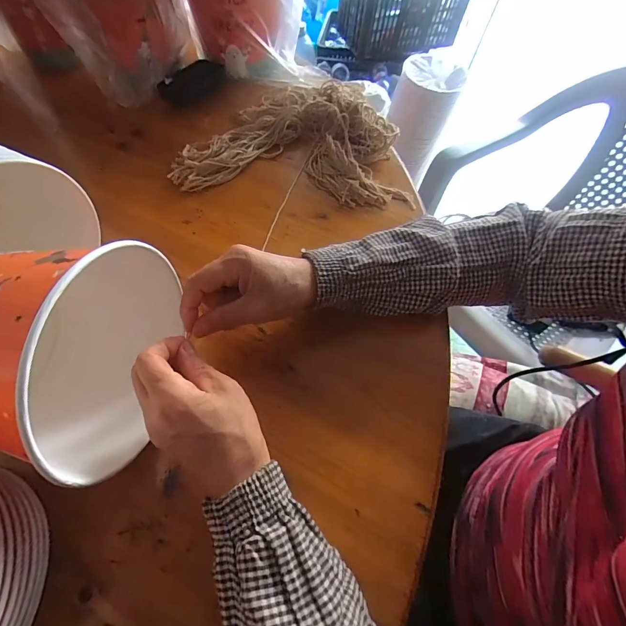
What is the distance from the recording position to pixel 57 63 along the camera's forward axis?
20.65 inches

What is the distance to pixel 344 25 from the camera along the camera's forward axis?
1.53m

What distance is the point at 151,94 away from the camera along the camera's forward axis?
493mm

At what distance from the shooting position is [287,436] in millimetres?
308

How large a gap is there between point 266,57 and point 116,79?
0.22 m

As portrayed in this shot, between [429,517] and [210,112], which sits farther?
[210,112]

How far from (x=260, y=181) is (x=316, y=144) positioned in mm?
104

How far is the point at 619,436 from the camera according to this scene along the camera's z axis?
245 mm

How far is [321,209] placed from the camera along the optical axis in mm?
433

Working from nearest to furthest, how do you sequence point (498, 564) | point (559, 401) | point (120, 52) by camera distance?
point (498, 564)
point (120, 52)
point (559, 401)

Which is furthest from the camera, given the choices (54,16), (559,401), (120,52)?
(559,401)

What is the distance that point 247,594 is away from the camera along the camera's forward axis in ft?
0.66

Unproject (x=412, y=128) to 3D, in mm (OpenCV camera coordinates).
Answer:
(257, -494, 949)

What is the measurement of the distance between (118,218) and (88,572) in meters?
0.35

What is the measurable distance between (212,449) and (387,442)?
0.15 meters

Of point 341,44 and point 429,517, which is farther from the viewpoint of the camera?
point 341,44

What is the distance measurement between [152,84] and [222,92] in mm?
104

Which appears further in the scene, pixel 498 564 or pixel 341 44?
pixel 341 44

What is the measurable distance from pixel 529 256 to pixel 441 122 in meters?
0.79

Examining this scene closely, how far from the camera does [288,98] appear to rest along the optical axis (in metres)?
0.49

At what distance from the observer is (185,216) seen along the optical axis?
1.347ft

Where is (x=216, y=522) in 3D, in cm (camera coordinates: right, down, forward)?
(-6.3, 13.2, 22.5)

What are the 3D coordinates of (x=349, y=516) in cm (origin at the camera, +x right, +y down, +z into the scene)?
(2.5, 15.5, 28.5)
